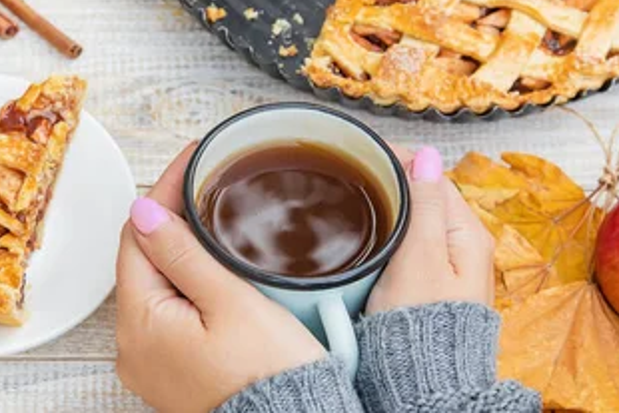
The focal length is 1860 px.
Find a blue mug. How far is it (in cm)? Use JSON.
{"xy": [318, 290], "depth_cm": 72.8}
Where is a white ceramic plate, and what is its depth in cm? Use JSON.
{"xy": [48, 268], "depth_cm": 87.5}
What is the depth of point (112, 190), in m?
0.890
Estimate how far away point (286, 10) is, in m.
0.967
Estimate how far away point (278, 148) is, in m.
0.769
